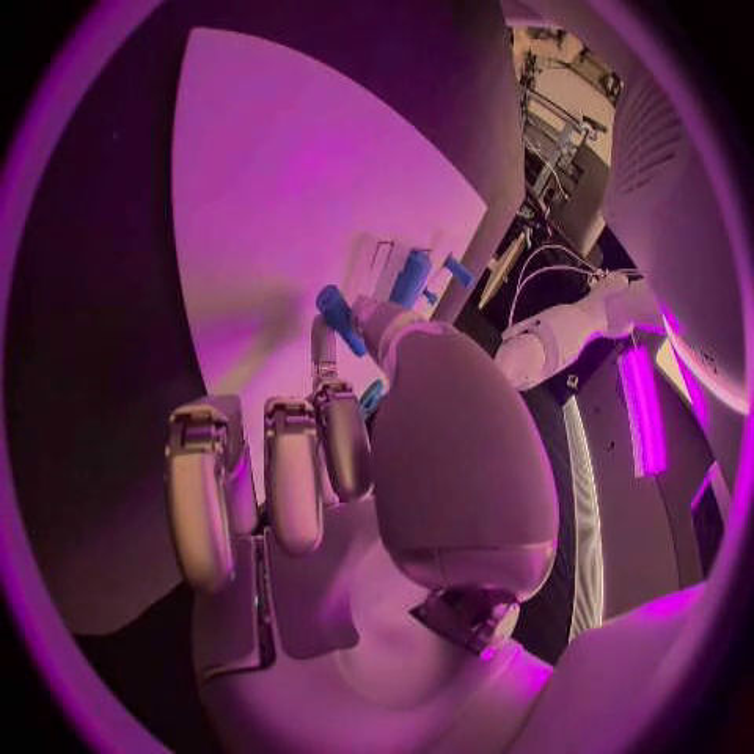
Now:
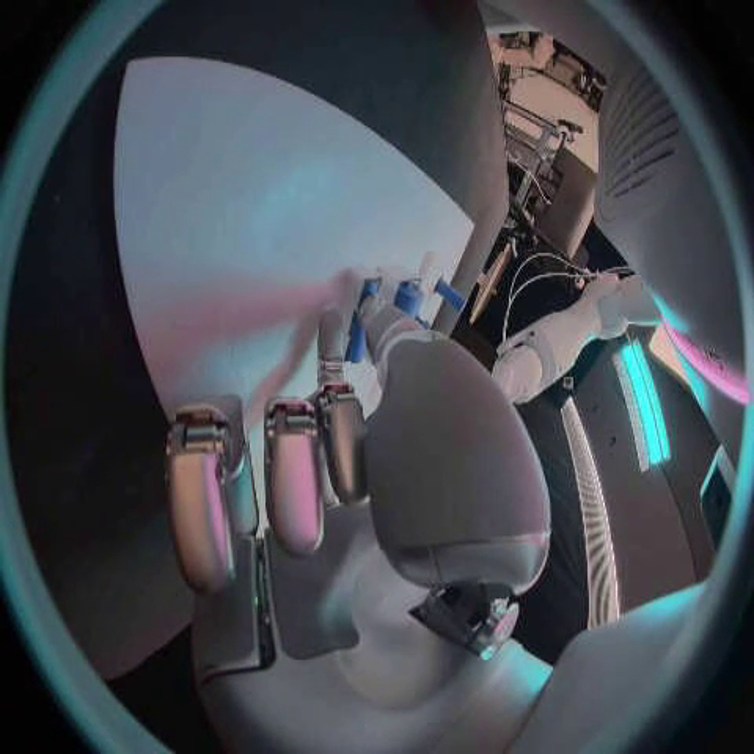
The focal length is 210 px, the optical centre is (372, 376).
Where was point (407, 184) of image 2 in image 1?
[423, 163]
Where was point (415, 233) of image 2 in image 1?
[428, 209]
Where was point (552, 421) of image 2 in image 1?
[553, 417]
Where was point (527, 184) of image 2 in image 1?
[545, 175]
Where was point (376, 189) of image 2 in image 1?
[394, 165]
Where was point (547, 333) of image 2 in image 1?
[553, 324]
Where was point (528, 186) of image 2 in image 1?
[546, 177]
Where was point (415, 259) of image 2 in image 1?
[426, 233]
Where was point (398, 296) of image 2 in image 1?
[408, 262]
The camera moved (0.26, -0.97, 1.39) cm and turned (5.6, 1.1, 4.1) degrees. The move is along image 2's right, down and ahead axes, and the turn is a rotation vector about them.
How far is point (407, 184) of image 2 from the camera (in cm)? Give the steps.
Match in image 1: (423, 163)
Lens distortion: too large to triangulate
Depth by eye ≈ 12.3 cm
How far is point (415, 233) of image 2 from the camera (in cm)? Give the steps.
Match in image 1: (428, 209)
Lens distortion: too large to triangulate
Depth by eye ≈ 16.3 cm
